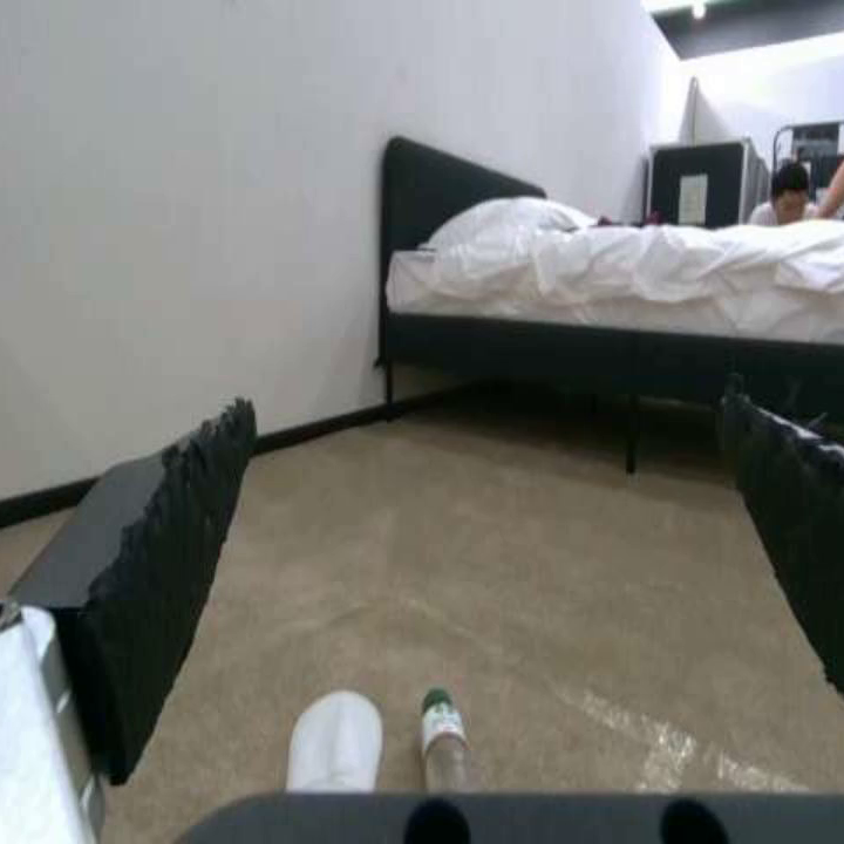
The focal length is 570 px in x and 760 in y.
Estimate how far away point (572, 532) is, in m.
1.34
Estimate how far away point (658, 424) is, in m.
2.37
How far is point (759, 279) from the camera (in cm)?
152.2
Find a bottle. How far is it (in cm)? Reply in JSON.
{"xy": [449, 771], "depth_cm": 62.3}
